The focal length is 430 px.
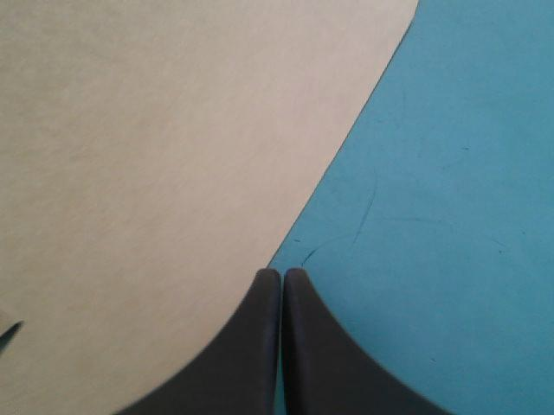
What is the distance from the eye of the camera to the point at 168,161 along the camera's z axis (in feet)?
0.85

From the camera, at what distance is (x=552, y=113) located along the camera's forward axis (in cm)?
26.5

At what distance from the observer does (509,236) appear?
245mm

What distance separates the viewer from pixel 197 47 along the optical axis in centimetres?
27.7

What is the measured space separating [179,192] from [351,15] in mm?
160

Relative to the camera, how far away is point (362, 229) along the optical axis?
24.7cm

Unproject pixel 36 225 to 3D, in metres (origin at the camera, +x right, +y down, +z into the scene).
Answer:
(-0.138, 0.022, 0.249)

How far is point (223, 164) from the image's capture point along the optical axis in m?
0.26

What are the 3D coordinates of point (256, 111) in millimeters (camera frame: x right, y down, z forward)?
(-12, -47, 266)

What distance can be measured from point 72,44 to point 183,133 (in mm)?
99

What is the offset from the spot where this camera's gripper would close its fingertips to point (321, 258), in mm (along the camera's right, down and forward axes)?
(24, 8, 119)

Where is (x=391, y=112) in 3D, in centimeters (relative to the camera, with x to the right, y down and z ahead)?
(7.2, -4.6, 26.7)

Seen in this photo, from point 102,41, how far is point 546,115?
284 mm

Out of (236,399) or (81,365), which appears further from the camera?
(81,365)

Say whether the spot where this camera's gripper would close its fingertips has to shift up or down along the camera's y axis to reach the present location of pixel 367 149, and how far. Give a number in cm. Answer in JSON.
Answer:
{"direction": "up", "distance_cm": 5.5}

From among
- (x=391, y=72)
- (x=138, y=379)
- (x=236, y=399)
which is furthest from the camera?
(x=391, y=72)

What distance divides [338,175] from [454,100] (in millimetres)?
89

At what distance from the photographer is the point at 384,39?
27.7 cm

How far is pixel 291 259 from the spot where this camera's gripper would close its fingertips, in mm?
119

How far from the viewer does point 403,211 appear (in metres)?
0.25

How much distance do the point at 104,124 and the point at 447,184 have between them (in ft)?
0.70

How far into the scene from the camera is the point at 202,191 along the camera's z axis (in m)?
0.25

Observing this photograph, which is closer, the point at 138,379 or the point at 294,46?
the point at 138,379

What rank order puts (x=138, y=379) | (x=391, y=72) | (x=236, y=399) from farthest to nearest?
(x=391, y=72) → (x=138, y=379) → (x=236, y=399)

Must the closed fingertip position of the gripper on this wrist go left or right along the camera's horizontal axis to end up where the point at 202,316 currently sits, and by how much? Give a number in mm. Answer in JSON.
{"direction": "left", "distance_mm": 41}

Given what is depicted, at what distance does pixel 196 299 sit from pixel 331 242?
3.22 inches

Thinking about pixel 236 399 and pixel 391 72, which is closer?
pixel 236 399
